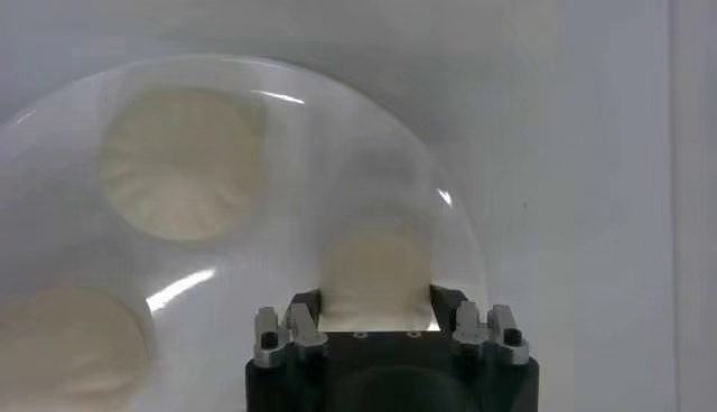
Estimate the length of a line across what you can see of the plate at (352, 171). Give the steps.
Real size ~ 21.7 cm
Edge pixels: (63, 285), (417, 139)
Size in the image = sqrt((417 - 63)**2 + (285 - 139)**2) = 383 px
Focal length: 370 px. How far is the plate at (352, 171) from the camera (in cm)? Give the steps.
Depth = focal length * real size / size in the image = 370 * 21.7 / 383 = 21.0 cm
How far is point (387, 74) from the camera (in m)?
0.248
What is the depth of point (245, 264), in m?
0.226
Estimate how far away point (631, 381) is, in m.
0.308
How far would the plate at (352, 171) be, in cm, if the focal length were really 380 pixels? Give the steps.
Depth = focal length * real size / size in the image = 380 * 21.7 / 383 = 21.5 cm
